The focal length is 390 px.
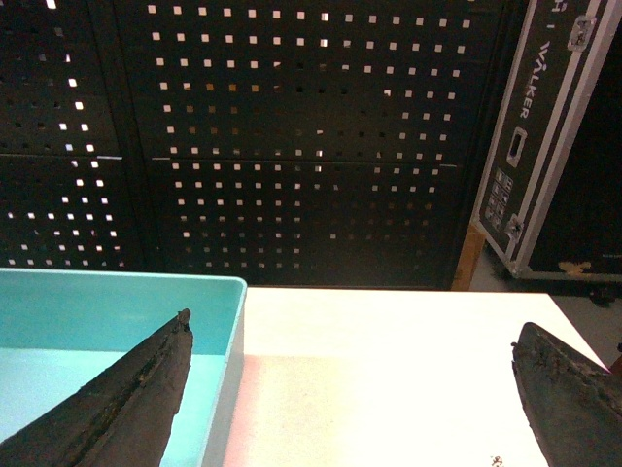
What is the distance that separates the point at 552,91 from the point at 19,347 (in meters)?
1.614

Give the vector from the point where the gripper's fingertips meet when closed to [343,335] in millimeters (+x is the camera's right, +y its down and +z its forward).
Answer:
(24, 91, 376)

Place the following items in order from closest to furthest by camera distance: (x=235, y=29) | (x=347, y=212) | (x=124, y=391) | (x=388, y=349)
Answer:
(x=124, y=391), (x=388, y=349), (x=235, y=29), (x=347, y=212)

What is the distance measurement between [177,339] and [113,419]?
2.4 cm

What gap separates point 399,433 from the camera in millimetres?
373

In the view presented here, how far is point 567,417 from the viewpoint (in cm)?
8.1

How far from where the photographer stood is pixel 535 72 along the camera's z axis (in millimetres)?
1441

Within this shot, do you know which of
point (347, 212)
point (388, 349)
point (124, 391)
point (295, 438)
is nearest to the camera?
point (124, 391)

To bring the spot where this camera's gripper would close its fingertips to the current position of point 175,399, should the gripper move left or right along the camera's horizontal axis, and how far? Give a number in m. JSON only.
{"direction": "left", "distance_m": 0.042}

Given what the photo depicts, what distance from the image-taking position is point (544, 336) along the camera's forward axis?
0.090 m

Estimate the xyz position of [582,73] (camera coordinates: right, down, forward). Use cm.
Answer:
(83.8, -53.1, 121.7)

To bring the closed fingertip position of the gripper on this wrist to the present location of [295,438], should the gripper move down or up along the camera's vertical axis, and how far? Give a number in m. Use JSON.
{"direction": "down", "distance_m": 0.160}

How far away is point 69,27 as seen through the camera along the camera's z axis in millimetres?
602

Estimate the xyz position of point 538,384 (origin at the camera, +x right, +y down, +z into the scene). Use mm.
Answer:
(51, 33, 89)

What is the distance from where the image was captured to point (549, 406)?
8.6 cm

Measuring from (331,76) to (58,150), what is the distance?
0.508 m

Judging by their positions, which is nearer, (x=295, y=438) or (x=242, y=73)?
(x=295, y=438)

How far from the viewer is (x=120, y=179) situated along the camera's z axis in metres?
0.737

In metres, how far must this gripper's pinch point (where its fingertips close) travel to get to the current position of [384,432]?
0.320

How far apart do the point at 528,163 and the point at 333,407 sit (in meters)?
1.458

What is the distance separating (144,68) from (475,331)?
642mm

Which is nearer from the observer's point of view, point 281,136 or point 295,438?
point 295,438

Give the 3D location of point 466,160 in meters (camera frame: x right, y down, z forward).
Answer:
(0.289, -0.157, 0.744)

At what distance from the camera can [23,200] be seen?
0.754 metres

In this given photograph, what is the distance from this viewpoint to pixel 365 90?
2.195 ft

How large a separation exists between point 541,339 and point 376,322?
0.416 m
